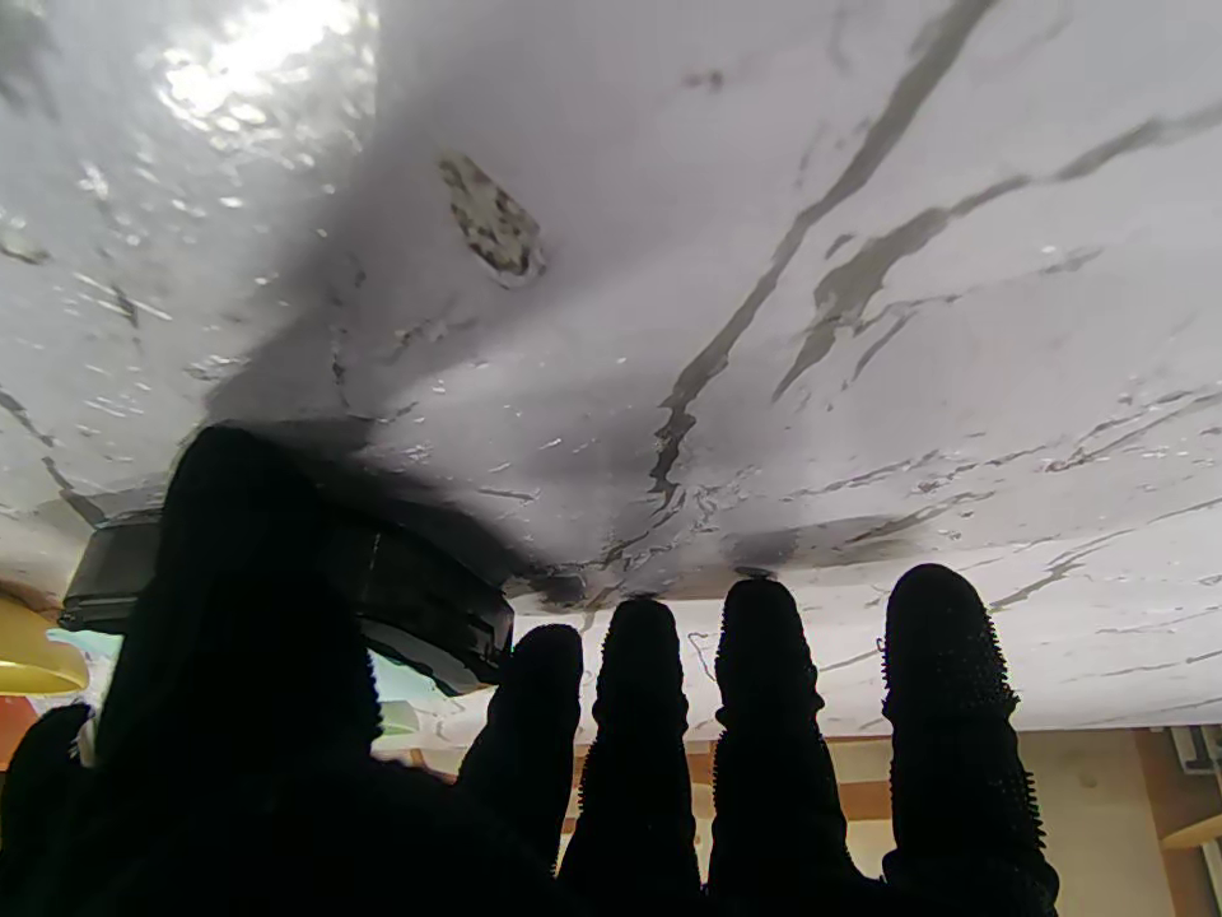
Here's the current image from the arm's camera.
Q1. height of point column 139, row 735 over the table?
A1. About 4.4 centimeters

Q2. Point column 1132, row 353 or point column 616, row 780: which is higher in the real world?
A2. Point column 616, row 780

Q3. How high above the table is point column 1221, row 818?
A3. About 3.7 centimeters

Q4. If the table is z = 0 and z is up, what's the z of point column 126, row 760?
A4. About 4.6 centimeters

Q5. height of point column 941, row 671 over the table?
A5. About 2.5 centimeters

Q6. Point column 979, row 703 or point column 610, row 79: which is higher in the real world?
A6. Point column 979, row 703

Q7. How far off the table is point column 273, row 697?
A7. About 3.9 centimeters

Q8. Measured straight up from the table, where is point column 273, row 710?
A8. About 4.1 centimeters

